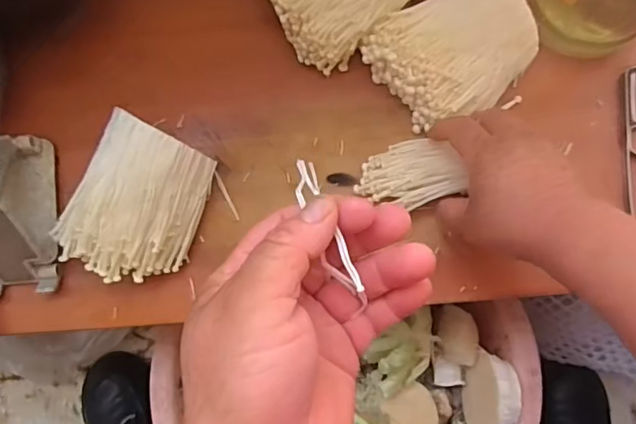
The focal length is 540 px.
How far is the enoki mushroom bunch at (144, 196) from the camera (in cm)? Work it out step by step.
Edge pixels: (174, 138), (102, 281)
Physical size ≈ 12.9 cm
Size in pixels = √((174 − 102)² + (281 − 138)²) = 160 px
Distance = focal length × physical size ÷ size in pixels = 540 × 12.9 ÷ 160 = 43.5 cm
